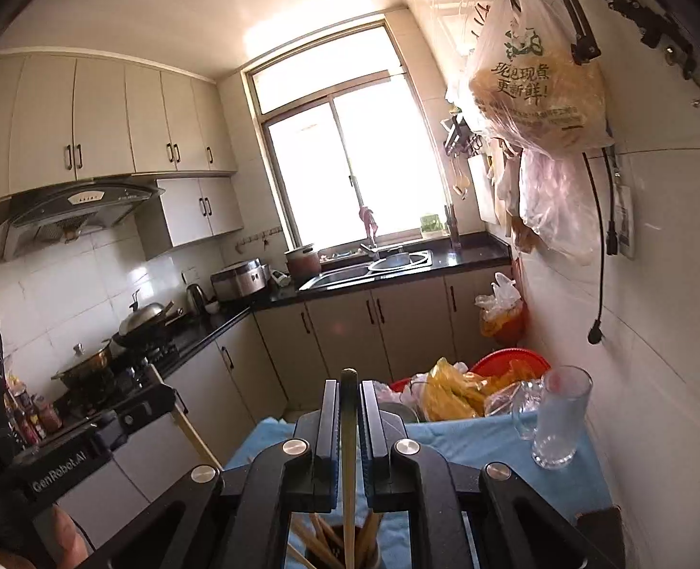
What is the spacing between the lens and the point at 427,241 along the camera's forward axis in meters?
1.852

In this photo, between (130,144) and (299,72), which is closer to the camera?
(130,144)

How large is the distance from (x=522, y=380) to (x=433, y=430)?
0.446m

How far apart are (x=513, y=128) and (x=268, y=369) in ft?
5.612

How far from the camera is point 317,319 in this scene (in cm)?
156.7

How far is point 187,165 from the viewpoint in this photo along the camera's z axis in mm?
1502

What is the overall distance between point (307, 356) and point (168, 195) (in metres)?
1.274

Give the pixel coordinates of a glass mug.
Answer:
(559, 419)

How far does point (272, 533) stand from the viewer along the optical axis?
44 millimetres

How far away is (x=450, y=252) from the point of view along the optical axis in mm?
1566

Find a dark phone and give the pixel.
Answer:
(598,525)

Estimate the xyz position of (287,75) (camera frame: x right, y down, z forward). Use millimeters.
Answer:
(-457, -1618, 1811)

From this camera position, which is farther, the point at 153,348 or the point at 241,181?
the point at 241,181

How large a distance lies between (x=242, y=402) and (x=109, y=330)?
85.5 centimetres

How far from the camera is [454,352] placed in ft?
4.667

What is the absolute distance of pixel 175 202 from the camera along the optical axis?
1473 millimetres

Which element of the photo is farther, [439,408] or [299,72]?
[299,72]

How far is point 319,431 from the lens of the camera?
8.3 cm

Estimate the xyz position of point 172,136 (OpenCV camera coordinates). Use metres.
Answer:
(-1.048, -0.921, 1.369)
